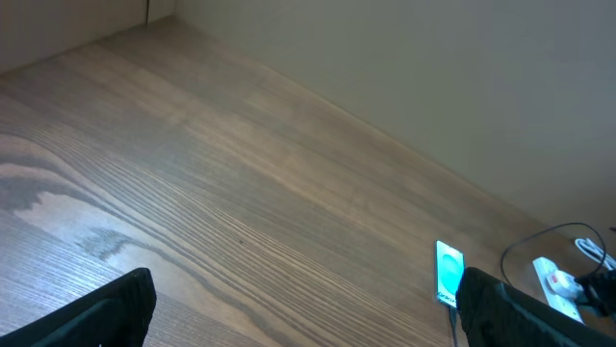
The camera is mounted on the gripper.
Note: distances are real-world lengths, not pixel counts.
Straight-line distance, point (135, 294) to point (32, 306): 36.9 cm.
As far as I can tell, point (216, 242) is 46.6 cm from the camera.
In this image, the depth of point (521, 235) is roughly 83.1 cm.
